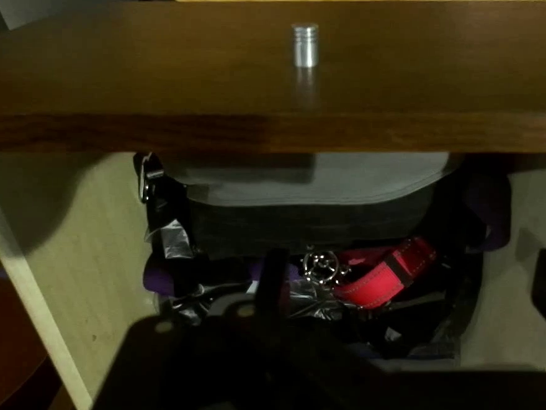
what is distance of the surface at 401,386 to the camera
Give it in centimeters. It's 7.7 centimeters away.
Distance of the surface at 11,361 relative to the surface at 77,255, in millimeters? I'd say 475 millimeters.
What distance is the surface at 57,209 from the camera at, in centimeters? 26.6 centimeters from the camera.
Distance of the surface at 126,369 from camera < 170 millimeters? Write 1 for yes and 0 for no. 1
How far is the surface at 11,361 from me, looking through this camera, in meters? 0.657 meters, roughly.
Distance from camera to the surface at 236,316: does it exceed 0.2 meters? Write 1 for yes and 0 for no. 0
